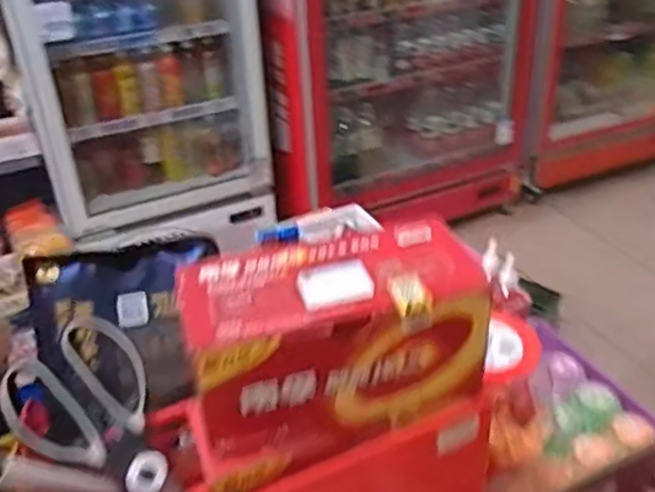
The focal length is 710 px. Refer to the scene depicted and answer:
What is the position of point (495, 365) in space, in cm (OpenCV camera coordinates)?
(15.7, 11.2, 66.1)

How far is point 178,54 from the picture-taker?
2.468 meters

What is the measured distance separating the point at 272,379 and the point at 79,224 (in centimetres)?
219.1

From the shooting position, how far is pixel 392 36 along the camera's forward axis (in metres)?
2.552

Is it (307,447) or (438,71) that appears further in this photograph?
(438,71)

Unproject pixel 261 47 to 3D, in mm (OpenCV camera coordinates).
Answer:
(-215, -643, 2295)

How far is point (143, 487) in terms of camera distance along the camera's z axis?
1.565ft

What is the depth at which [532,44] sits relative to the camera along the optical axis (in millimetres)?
2702

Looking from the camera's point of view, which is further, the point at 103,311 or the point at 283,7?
the point at 283,7

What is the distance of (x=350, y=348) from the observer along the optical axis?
43.0 centimetres

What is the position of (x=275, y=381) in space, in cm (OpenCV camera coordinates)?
(-3.1, 8.2, 43.1)

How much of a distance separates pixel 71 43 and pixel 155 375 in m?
1.808

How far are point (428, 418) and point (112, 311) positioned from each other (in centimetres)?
27.1

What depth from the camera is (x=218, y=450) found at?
1.458ft

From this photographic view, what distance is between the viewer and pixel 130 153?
2.586 meters

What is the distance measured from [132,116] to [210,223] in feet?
1.494

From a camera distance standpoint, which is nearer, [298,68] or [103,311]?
[103,311]

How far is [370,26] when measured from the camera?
99.04 inches

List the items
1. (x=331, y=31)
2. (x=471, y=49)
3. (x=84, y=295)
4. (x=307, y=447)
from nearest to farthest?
1. (x=307, y=447)
2. (x=84, y=295)
3. (x=331, y=31)
4. (x=471, y=49)

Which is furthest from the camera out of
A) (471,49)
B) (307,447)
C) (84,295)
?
(471,49)

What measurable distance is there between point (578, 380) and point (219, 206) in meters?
1.848

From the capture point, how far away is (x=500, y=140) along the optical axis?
2.806 metres

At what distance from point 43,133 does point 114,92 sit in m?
0.266
